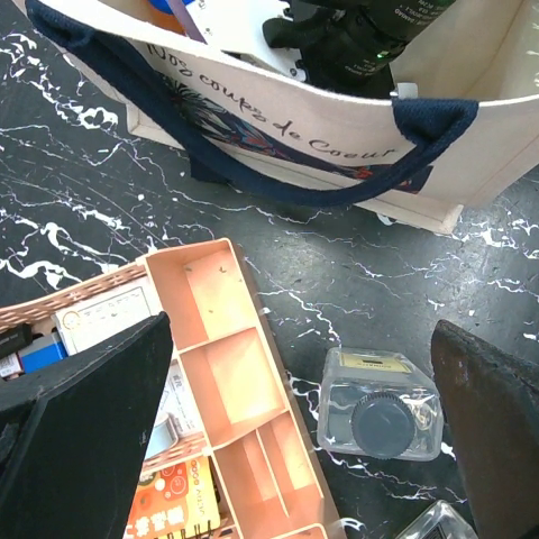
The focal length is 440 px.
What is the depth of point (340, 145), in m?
0.234
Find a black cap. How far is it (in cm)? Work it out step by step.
Location: (383, 421)
Edge pixels: (383, 392), (383, 458)
Span in pixels = 458 - 392 = 66 px
Physical span ≈ 3.6 cm
Depth = focal length * physical span / span in pixels = 440 * 3.6 / 66 = 24.0 cm
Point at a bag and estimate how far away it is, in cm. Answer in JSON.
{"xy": [271, 135], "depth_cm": 25.5}
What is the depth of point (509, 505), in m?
0.091
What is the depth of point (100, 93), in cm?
45.8
